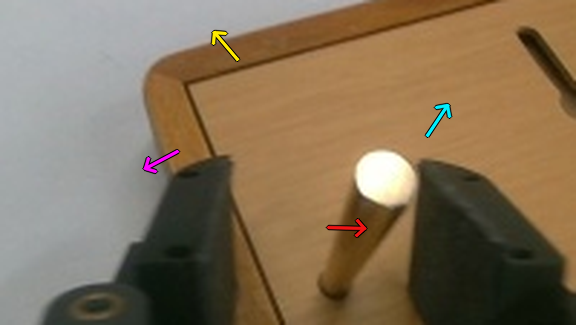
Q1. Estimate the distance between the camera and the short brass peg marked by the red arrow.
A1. Close to 8.0 cm.

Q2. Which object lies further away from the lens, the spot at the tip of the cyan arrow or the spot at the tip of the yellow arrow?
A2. The spot at the tip of the yellow arrow is farther.

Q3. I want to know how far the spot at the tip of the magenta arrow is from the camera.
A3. Around 14.6 cm.

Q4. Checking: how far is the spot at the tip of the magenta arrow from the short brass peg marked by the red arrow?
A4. I get 7.9 cm.

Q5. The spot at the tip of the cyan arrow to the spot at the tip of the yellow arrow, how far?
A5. approx 7.2 cm

